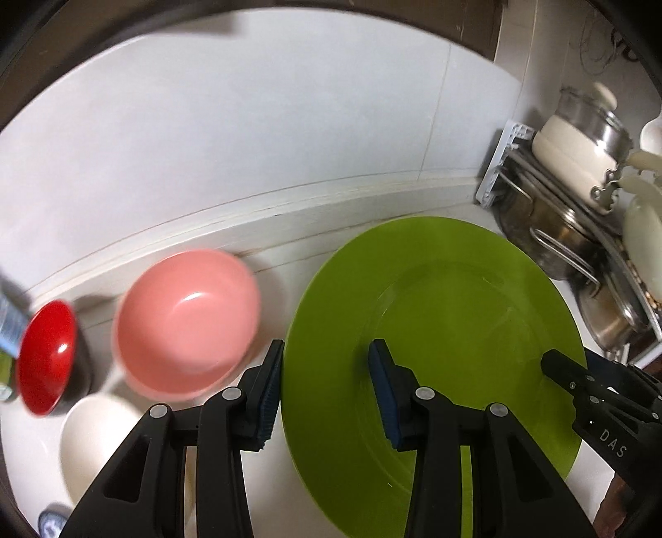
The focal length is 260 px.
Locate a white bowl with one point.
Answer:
(95, 438)

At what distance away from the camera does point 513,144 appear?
0.246 m

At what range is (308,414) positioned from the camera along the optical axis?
0.089 meters

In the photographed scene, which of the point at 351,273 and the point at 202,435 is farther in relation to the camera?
the point at 351,273

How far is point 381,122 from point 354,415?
24.2cm

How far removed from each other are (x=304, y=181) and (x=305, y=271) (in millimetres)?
88

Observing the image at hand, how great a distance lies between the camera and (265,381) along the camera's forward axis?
8.2cm

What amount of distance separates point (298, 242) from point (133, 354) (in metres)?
0.193

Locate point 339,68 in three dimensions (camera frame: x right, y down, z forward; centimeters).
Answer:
(0.9, -17.2, 15.2)

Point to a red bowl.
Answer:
[45, 355]

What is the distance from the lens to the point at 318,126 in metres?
0.191

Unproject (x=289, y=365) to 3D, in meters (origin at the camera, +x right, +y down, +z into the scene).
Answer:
(-0.016, 0.033, 0.096)

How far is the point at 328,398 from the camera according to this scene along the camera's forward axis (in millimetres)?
95

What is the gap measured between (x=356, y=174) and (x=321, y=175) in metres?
0.040

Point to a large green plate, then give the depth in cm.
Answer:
(447,331), 12.8 cm

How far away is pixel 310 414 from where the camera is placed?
0.293 feet

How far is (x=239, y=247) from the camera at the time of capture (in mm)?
242

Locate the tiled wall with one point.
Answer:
(248, 123)

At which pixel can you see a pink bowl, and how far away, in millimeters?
[186,323], 187 millimeters

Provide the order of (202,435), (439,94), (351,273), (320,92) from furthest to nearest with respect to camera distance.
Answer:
(439,94)
(320,92)
(351,273)
(202,435)

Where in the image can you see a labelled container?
[10, 326]

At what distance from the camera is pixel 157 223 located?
192 millimetres

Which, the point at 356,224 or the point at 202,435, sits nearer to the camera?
the point at 202,435
